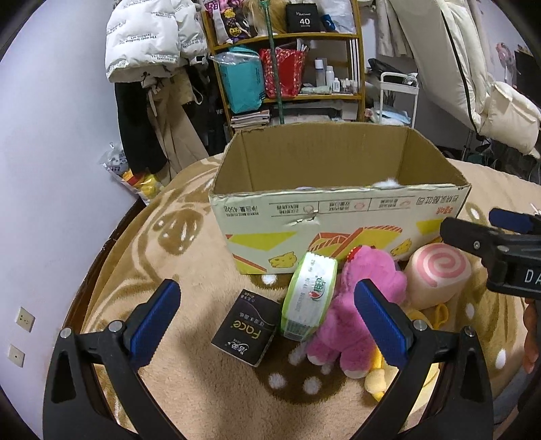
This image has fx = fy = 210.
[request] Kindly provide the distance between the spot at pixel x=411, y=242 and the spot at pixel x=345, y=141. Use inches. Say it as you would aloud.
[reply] Six inches
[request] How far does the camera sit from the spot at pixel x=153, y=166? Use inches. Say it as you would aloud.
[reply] Thirty-four inches
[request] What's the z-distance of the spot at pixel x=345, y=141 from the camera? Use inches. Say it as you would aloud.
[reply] Ten inches
